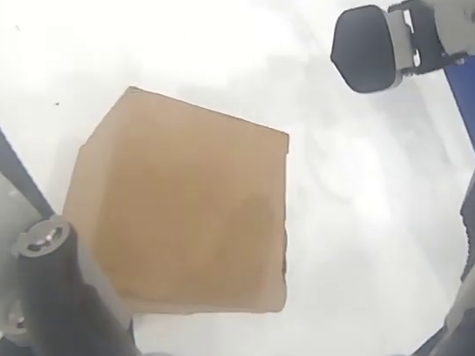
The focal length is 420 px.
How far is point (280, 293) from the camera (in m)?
0.171
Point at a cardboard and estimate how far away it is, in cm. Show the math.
Position in the image: (174, 200)
Edges: (173, 311), (177, 100)
Apparent span = √((177 − 173)² + (311 − 100)²) = 211 px
True span ≈ 8.1 cm
Distance from the camera = focal length × true span / apparent span = 420 × 8.1 / 211 = 16.1 cm
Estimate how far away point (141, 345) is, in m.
0.210
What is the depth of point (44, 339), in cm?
6.5
